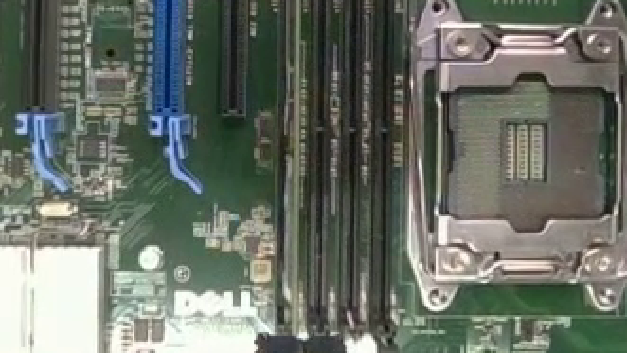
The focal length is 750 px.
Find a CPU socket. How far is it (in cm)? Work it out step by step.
Location: (527, 160)
Endpoints: (532, 25), (532, 283)
Size in pixels = 283 − 25 = 258 px
Actual size ≈ 8.5 cm
Depth = focal length × actual size / size in pixels = 750 × 8.5 / 258 = 24.7 cm
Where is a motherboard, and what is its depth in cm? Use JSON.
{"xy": [296, 21], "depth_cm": 24.7}
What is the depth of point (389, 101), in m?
0.25
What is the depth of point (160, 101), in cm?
24.0
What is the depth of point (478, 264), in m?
0.24
